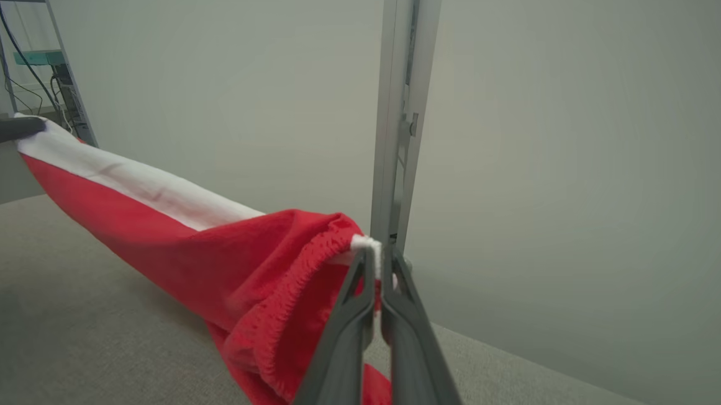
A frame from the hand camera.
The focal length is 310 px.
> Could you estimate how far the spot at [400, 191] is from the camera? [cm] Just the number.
54.5
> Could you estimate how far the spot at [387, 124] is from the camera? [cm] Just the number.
50.7
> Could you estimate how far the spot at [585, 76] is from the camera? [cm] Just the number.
35.3
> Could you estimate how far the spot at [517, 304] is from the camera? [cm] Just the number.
49.6
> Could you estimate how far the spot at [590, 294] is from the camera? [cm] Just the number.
42.2
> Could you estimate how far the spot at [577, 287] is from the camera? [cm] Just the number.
42.9
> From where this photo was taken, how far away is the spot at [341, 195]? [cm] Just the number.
60.3
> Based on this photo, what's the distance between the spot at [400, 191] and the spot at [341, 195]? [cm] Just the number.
12.3
